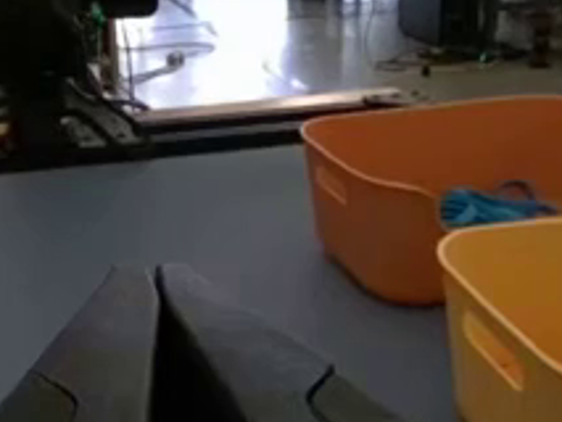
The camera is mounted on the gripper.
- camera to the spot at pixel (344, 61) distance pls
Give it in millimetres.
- 4387 mm
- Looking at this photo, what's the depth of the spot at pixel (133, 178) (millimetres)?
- 701 mm
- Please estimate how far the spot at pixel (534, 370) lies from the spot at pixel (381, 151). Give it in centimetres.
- 31.1 cm
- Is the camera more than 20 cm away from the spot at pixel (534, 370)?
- yep
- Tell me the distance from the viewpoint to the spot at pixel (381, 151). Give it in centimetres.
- 61.9 cm
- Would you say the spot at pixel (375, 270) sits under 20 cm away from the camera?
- nope
